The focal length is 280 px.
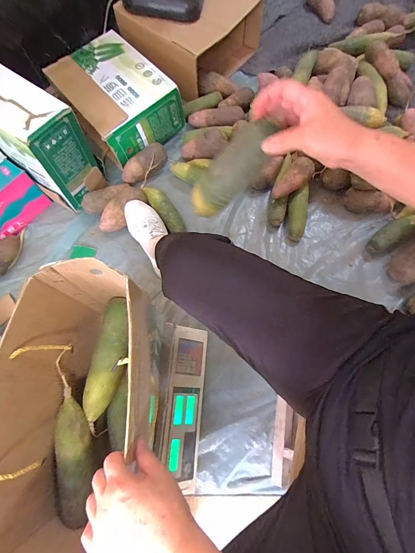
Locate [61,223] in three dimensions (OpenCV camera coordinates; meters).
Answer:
(-0.438, -0.159, 0.848)

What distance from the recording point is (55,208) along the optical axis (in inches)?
33.94

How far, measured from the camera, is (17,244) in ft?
2.544

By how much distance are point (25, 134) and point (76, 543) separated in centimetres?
76.3

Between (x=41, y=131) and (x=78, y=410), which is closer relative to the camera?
(x=78, y=410)

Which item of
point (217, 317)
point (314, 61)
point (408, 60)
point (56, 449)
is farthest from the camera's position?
point (408, 60)

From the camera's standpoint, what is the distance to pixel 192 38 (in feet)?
2.839

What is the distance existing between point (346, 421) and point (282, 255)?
1.765 ft

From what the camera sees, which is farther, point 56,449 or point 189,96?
point 189,96

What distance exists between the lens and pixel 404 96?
0.973m

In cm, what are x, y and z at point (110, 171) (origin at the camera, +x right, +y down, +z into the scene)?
(-32.5, -34.9, 94.5)

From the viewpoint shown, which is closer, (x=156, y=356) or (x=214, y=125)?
(x=156, y=356)

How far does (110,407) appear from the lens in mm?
503

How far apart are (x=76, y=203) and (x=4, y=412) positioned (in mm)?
614

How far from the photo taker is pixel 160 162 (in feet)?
2.814

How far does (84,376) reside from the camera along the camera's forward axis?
57.1 centimetres

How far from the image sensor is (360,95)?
2.656 feet

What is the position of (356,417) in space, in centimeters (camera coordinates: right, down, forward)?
(15.7, 14.9, 29.8)

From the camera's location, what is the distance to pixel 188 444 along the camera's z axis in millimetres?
606

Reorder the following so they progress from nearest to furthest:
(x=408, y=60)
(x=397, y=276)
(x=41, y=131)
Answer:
1. (x=41, y=131)
2. (x=397, y=276)
3. (x=408, y=60)

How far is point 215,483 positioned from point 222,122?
3.328 ft

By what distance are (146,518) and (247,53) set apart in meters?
1.412

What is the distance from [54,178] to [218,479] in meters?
0.811
